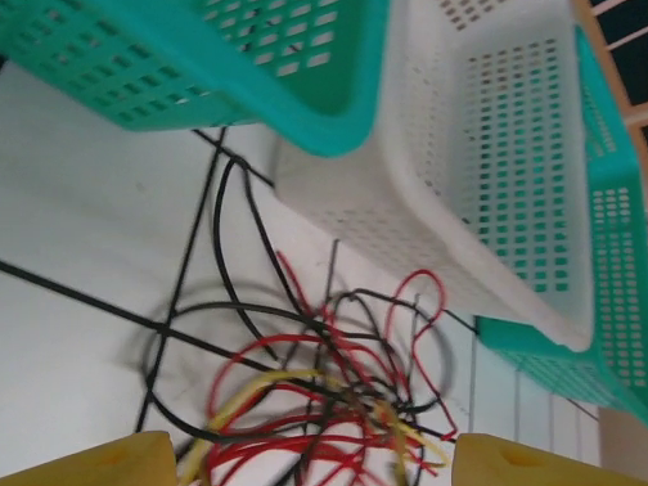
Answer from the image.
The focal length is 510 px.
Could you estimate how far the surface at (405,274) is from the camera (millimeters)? approx. 336 millimeters
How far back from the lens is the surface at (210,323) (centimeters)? approx. 23.9 centimeters
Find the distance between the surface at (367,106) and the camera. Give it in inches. approx. 7.1 inches
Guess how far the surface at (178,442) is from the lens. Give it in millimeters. approx. 213 millimeters
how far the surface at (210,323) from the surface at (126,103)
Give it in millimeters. approx. 104 millimeters
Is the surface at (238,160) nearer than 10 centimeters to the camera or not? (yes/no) no
